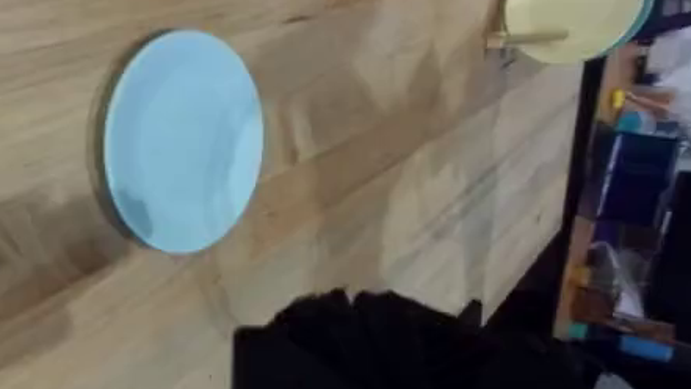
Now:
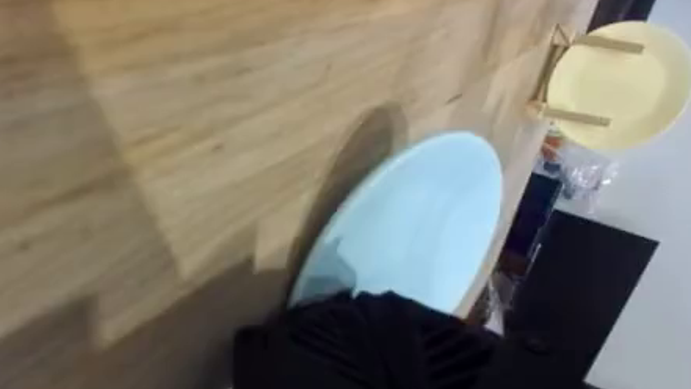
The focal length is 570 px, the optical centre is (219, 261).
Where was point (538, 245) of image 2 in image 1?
[666, 212]
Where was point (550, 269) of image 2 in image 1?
[687, 237]
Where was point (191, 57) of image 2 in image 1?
out of view
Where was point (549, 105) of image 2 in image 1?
[509, 33]
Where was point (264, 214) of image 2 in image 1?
[42, 80]
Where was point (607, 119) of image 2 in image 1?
[565, 32]
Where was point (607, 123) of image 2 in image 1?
[565, 35]
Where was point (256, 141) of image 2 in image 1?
[8, 28]
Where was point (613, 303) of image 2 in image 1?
out of view
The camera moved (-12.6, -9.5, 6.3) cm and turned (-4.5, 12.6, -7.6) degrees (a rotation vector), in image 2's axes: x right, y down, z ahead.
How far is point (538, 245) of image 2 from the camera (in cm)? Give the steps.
Same point in image 1: (666, 212)
Lens distortion: small
With the camera's turn undone = (666, 212) rotated by (4.5, -12.6, 7.6) degrees = (498, 221)
Shift in x = 498 - 538 = -40 px
Pixels from centre = 498 - 219 = 279 px
Depth = (focal length * move right - pixels from centre * move ahead) / shift = (570 * (-12.6) - 279 * 6.3) / (-40) = (-7182 - 1757.7) / (-40) = -8939.7 / (-40) = 223.5 cm
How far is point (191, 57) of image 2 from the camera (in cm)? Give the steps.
Same point in image 1: out of view, so can't triangulate
Depth by eye ~ 10.4 cm
